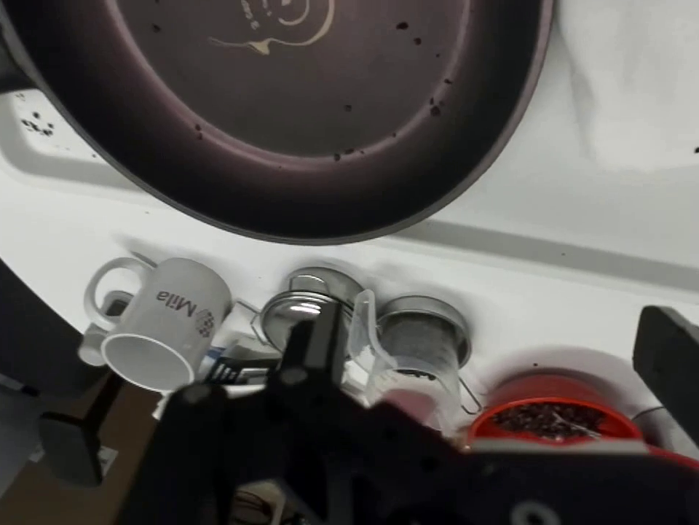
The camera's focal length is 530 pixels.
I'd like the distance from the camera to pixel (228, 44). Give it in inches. 14.2
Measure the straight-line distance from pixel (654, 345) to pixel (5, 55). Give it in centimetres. 43.6
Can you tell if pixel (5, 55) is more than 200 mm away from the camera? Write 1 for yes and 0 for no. 1
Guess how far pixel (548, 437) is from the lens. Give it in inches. 20.0
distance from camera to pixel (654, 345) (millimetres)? 145
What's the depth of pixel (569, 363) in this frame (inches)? 20.0
